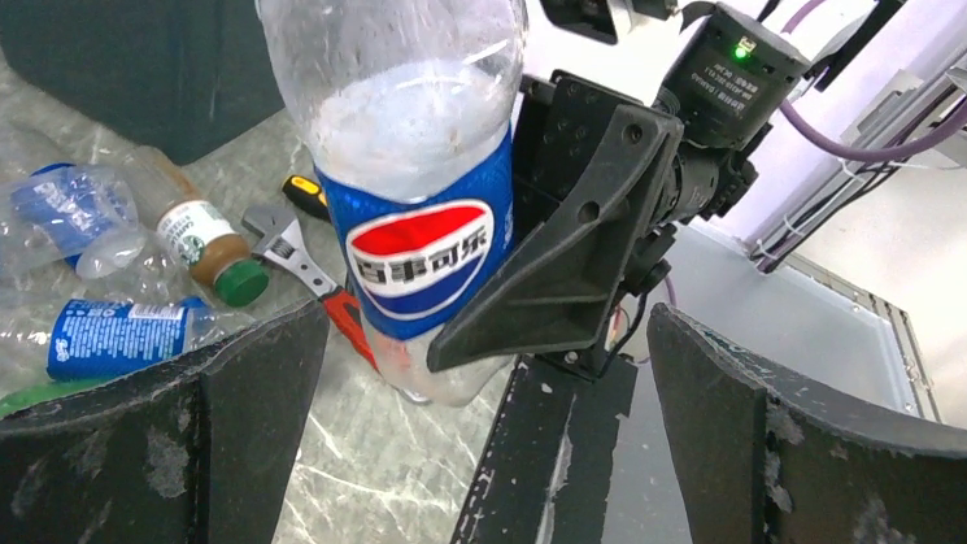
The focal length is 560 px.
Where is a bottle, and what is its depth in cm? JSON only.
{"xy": [200, 240], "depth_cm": 45.8}
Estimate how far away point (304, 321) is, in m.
0.13
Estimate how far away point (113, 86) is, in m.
0.51
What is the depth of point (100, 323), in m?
0.37
